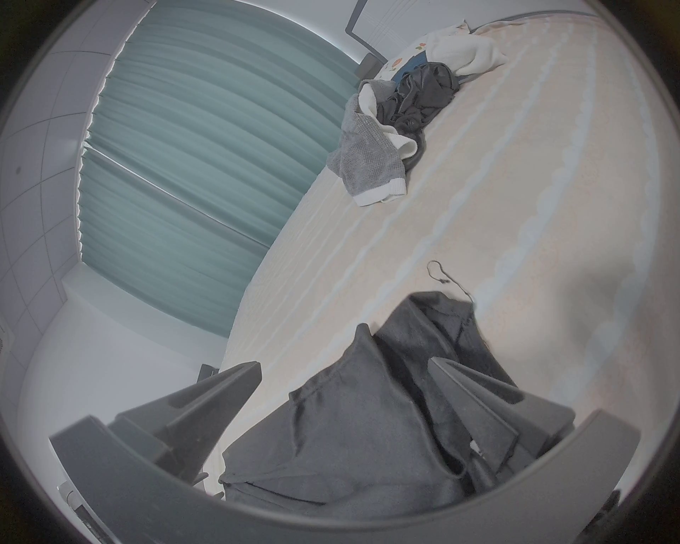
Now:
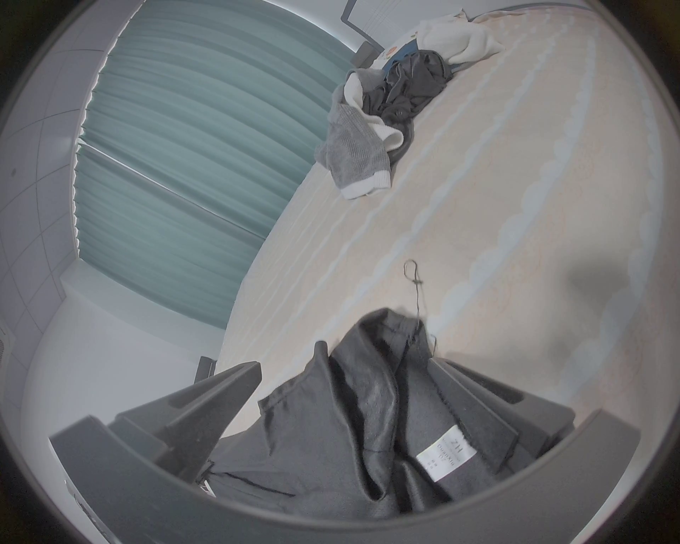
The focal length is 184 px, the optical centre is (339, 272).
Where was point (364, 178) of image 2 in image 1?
[380, 185]
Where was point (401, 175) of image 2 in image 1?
[416, 182]
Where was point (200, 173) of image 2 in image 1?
[205, 181]
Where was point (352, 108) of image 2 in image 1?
[368, 118]
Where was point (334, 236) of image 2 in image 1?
[349, 241]
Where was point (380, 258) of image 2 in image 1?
[402, 260]
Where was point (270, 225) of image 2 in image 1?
[274, 233]
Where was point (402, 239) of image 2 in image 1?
[424, 242]
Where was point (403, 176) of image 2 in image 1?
[419, 183]
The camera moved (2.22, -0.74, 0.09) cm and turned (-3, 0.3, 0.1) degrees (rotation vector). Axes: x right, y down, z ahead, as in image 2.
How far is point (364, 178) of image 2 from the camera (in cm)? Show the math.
Same point in image 1: (380, 185)
Lens distortion: small
Without the rotation = (380, 185) rotated by (3, -0.3, -0.1) degrees = (380, 173)
Shift in x = 380 - 364 = 16 px
Pixels from centre = 380 - 339 = 41 px
Depth = (focal length * move right - pixels from centre * move ahead) / shift = (184 * 2.22 - 41 * 0.09) / 16 = (408.48 - 3.69) / 16 = 404.79 / 16 = 25.3 cm
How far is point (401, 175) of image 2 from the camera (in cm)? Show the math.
Same point in image 1: (416, 182)
Lens distortion: too large to triangulate
Depth ≈ 21.1 cm
